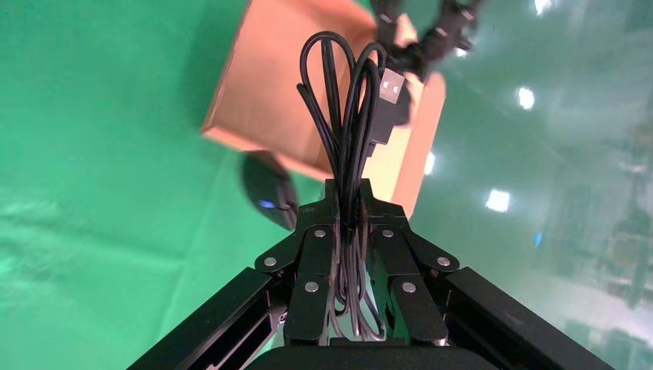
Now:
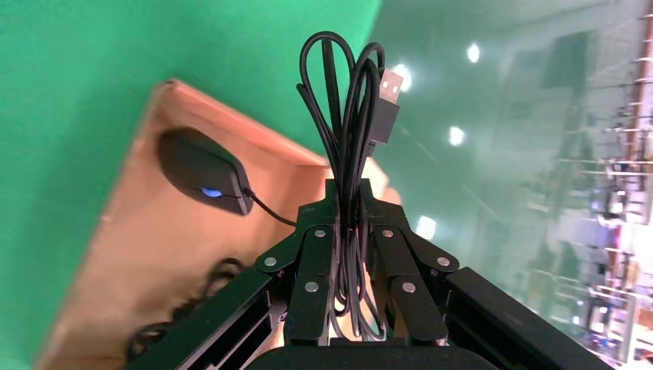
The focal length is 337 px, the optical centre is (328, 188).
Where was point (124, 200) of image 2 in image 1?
[244, 59]
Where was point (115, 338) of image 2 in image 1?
[243, 153]
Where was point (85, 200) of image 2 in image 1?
[222, 57]
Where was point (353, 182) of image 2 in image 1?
on the gripper
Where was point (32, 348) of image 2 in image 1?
[200, 146]
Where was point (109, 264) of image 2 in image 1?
[238, 101]
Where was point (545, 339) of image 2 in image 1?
on the gripper
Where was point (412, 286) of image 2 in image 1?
on the gripper
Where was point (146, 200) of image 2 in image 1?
[257, 62]
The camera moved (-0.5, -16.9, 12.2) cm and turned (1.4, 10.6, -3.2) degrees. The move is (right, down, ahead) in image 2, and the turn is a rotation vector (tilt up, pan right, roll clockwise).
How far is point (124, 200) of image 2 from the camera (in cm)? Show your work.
Match in image 1: (244, 59)
Lens distortion: small
Without the rotation = (244, 59) rotated by (-1.4, -10.6, 3.2) degrees = (183, 54)
Disparity in y = 54 − 200 = -146 px
Pixels from centre = 54 − 188 = -134 px
Depth = (focal length × move down − pixels from centre × move ahead) / disparity = (337 × (-16.9) − (-134) × 12.2) / (-146) = (-5695.3 − (-1634.8)) / (-146) = -4060.5 / (-146) = 27.8 cm
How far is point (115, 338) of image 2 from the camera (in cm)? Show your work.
Match in image 1: (243, 153)
Lens distortion: small
Without the rotation = (243, 153) rotated by (-1.4, -10.6, 3.2) degrees = (175, 152)
Disparity in y = 152 − 338 = -186 px
Pixels from centre = 152 − 188 = -36 px
Depth = (focal length × move down − pixels from centre × move ahead) / disparity = (337 × (-16.9) − (-36) × 12.2) / (-186) = (-5695.3 − (-439.2)) / (-186) = -5256.1 / (-186) = 28.3 cm
